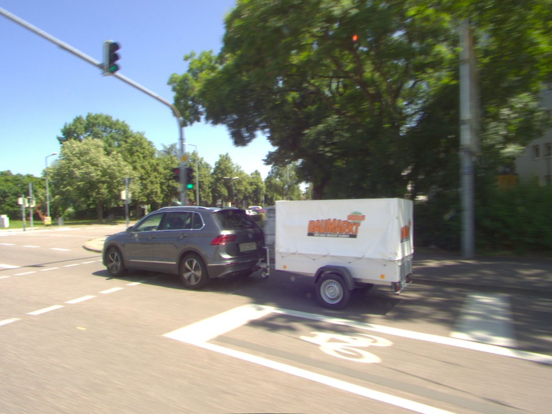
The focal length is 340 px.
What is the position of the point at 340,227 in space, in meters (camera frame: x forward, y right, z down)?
(5.42, 1.03, 0.31)

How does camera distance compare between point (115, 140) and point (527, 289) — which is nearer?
point (527, 289)

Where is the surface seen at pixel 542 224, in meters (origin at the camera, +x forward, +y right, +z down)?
(8.78, 6.71, 0.43)

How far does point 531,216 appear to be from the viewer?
891 centimetres

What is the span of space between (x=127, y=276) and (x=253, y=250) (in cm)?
343

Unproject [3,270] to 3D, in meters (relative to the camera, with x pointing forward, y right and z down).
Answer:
(9.04, -7.52, 1.68)

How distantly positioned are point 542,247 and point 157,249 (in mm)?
9958

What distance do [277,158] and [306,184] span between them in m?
21.7

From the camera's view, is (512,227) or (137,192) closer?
(512,227)

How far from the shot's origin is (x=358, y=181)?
12.1 meters

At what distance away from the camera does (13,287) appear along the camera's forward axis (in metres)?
6.78

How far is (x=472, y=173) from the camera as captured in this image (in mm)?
9450

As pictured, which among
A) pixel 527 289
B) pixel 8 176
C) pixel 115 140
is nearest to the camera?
pixel 527 289

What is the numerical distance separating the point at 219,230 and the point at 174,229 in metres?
1.26

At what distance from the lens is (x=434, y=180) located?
10.9 meters

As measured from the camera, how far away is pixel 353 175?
12.3 meters

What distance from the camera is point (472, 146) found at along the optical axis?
8400 mm

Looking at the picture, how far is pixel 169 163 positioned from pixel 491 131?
201ft

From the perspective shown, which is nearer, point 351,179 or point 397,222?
point 397,222

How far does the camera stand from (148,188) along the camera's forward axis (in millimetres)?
56210

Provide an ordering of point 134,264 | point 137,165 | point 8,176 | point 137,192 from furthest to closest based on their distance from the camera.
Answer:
point 8,176 → point 137,165 → point 137,192 → point 134,264

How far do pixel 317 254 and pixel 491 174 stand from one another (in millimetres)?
7275

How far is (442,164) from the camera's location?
10824 mm
